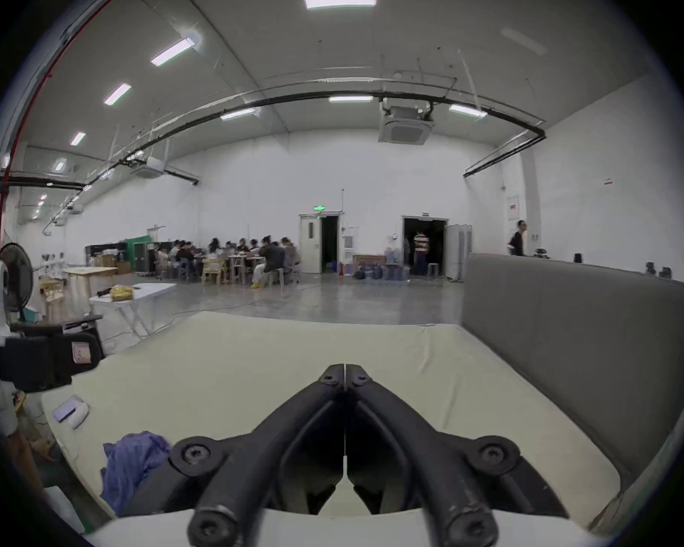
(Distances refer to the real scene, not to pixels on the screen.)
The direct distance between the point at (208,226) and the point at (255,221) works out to 217 cm.
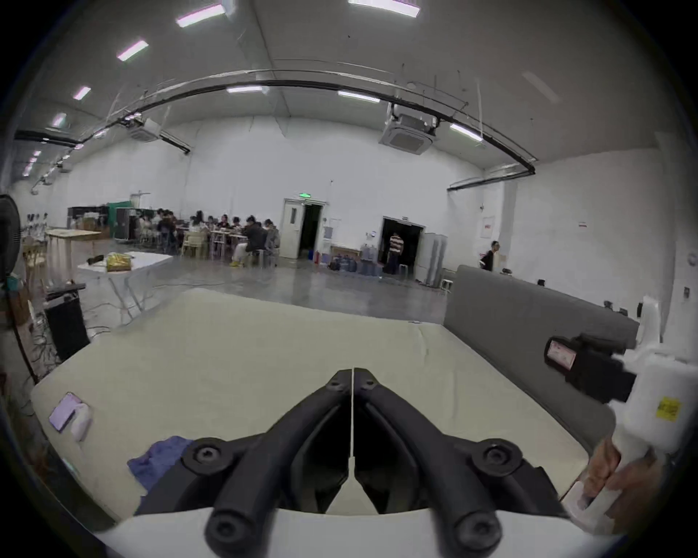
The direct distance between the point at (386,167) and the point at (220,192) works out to 608 cm.
